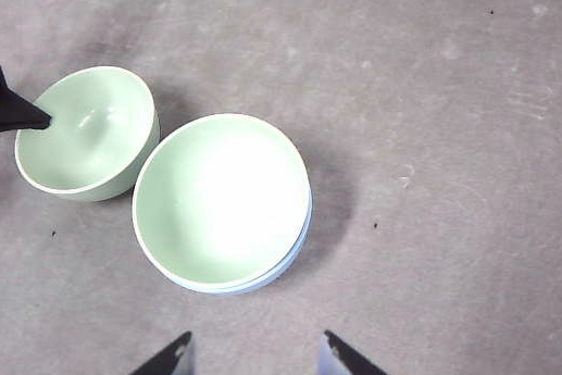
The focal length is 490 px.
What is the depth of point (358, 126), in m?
0.44
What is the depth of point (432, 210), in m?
0.40
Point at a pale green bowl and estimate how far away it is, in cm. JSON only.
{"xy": [220, 207], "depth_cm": 43.1}
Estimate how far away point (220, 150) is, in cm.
41.4
